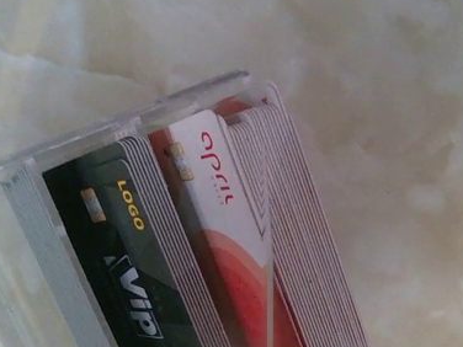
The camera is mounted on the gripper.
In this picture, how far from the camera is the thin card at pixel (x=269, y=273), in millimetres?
122 millimetres.
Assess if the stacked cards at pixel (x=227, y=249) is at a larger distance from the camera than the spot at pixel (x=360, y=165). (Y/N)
N.
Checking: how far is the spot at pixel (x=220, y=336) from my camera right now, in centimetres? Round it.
14 centimetres.
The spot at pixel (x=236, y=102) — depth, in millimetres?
123 millimetres.
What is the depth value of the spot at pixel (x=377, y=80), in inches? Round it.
8 inches.
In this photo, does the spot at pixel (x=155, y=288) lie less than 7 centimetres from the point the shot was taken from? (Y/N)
N.
